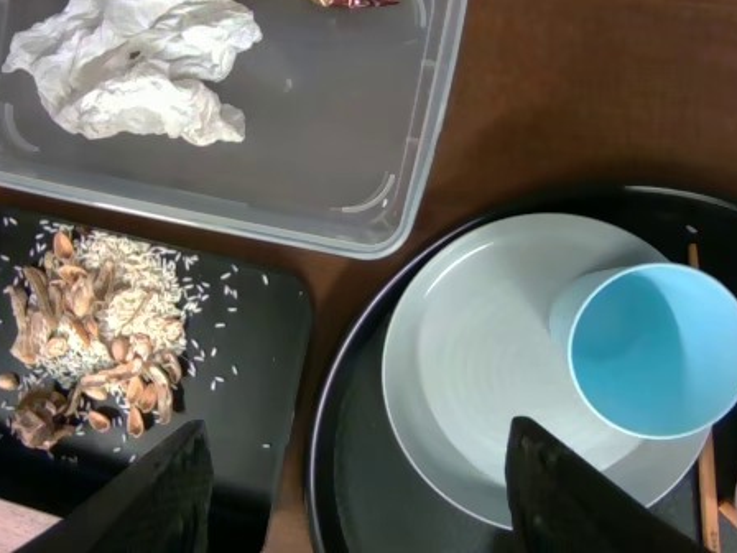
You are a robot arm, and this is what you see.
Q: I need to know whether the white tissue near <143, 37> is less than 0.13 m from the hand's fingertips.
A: No.
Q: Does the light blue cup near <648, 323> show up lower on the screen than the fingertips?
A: No.
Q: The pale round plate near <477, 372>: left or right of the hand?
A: Easy: right.
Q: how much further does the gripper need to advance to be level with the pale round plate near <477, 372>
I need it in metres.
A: About 0.196 m, forward only.
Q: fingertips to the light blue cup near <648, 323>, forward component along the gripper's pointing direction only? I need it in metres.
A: Approx. 0.172 m.
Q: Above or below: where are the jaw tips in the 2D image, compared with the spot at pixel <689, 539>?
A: In the 2D image, the jaw tips are above the spot at pixel <689, 539>.
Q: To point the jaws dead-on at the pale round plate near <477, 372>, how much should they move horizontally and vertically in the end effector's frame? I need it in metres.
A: It's 0.072 m right and 0.138 m down.
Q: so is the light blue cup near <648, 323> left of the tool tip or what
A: No.
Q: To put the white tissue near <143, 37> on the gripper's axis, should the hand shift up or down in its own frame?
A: It's up in the gripper's frame.
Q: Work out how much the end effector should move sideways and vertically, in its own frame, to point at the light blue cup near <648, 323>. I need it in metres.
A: Go 0.155 m right and 0.085 m down.
